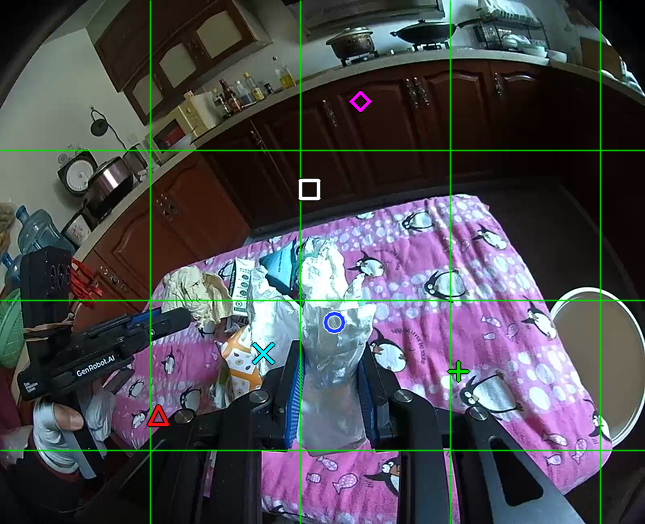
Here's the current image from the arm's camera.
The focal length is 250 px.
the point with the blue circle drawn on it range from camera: 10.4cm
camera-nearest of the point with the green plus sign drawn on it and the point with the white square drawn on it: The point with the green plus sign drawn on it
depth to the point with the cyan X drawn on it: 12.6cm
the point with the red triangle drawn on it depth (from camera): 31.1cm
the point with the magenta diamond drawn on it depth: 90.7cm
